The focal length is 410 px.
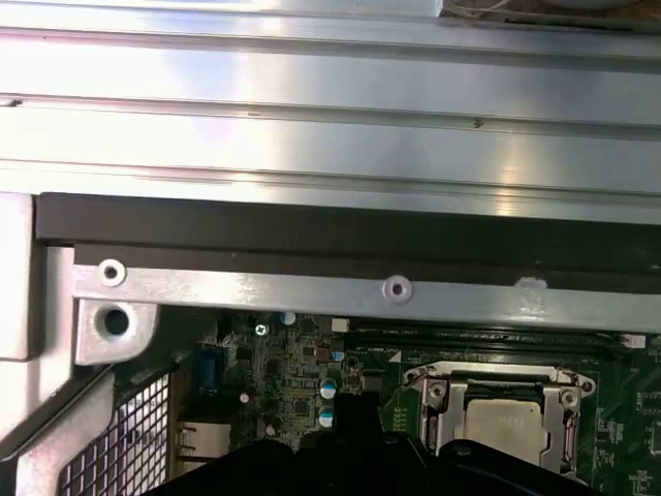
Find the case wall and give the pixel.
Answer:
(311, 103)

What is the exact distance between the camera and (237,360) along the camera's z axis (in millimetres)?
220

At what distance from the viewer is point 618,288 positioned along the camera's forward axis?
0.070 metres

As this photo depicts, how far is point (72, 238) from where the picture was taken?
0.235ft

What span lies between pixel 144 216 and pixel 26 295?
26mm

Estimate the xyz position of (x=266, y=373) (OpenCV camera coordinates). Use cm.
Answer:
(-3.3, 6.5, 22.0)

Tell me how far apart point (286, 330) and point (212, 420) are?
57 mm

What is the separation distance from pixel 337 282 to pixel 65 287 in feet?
0.165

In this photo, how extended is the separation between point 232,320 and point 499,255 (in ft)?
0.572

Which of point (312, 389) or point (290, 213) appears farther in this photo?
point (312, 389)

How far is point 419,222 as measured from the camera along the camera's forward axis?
0.228 feet

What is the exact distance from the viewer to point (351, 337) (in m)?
0.215

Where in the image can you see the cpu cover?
(433, 391)

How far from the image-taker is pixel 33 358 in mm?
75

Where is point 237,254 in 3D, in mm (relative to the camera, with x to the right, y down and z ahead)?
(-16, 0, 71)

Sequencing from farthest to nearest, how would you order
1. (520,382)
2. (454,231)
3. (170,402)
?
(520,382) → (170,402) → (454,231)

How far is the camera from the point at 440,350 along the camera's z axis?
0.712ft

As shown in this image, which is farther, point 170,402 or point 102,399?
point 170,402

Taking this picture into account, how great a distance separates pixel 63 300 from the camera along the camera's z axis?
75 millimetres
